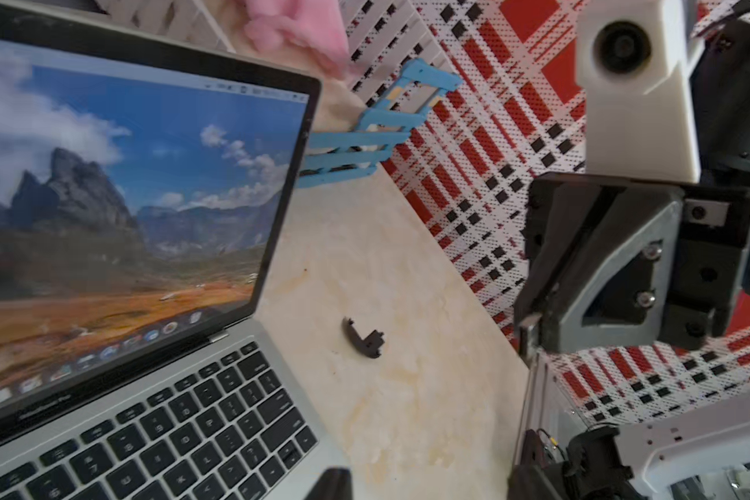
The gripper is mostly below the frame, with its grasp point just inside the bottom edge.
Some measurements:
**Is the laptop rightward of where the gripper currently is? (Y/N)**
N.

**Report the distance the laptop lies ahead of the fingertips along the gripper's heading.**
Approximately 10.1 centimeters.

